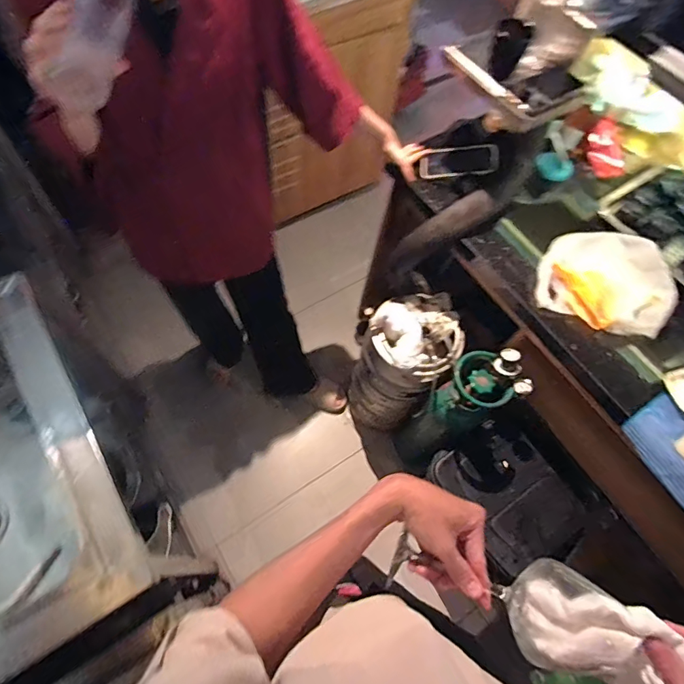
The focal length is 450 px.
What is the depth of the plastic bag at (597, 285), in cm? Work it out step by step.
Endpoints: (533, 289), (678, 289)
True span ≈ 30.5 cm
Apparent span = 678 - 533 = 145 px
Depth = focal length × true span / apparent span = 450 × 30.5 / 145 = 94.7 cm
